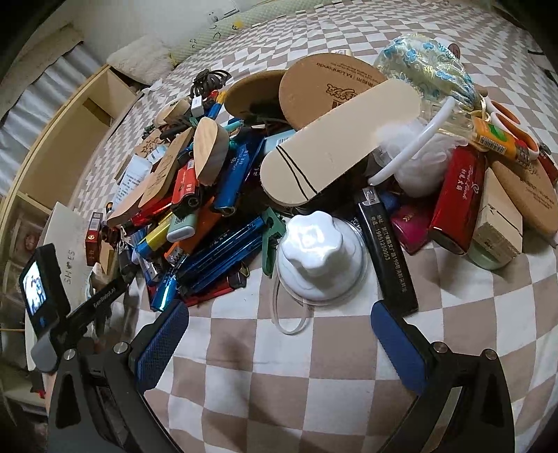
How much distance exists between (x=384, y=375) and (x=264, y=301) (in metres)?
0.09

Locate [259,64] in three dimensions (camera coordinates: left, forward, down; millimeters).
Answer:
(43, 321, -347)

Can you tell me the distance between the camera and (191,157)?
18.0cm

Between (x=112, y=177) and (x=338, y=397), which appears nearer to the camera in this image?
(x=338, y=397)

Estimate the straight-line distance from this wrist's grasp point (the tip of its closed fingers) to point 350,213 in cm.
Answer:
6.9

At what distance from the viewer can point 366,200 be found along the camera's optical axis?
0.12 meters

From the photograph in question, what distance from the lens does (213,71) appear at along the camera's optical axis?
1.106 ft

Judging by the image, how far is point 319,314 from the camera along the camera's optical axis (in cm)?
12.4

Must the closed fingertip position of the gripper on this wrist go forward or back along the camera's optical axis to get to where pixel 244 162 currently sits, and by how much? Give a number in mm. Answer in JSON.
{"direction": "forward", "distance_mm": 25}

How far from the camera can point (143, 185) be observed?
0.22 meters

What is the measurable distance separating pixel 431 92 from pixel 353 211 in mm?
112

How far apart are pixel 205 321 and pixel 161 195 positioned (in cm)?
12.3

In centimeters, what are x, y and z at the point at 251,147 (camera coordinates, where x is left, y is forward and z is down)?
(2.4, 16.4, -7.6)

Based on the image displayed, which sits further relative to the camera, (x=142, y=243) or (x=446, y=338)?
(x=142, y=243)

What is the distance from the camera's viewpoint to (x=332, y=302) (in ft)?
0.39

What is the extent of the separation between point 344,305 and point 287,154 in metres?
0.09

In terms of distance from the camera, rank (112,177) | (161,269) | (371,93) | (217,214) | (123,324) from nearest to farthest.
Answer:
1. (371,93)
2. (217,214)
3. (161,269)
4. (123,324)
5. (112,177)

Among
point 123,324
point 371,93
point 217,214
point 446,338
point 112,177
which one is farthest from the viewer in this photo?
point 112,177

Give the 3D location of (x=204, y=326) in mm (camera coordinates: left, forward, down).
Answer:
(60, 152, 68)

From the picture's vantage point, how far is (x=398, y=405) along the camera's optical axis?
8.0 cm

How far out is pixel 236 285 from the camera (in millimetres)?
153

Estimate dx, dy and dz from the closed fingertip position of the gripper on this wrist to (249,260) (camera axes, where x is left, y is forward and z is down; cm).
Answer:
(2.5, 3.3, -2.1)

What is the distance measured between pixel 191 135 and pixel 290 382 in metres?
0.31

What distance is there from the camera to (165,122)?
0.33m

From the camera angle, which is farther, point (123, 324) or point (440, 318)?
point (123, 324)

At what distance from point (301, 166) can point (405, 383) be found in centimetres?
11.4

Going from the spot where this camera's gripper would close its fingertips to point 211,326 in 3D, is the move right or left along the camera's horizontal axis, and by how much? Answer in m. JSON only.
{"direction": "left", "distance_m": 0.054}
